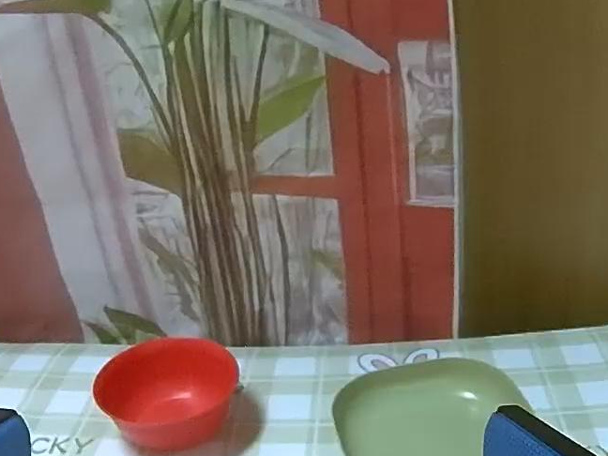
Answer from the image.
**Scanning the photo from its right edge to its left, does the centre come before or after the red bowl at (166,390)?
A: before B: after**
A

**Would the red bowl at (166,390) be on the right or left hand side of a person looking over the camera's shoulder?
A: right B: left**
B

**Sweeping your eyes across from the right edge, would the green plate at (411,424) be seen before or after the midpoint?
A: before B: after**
A

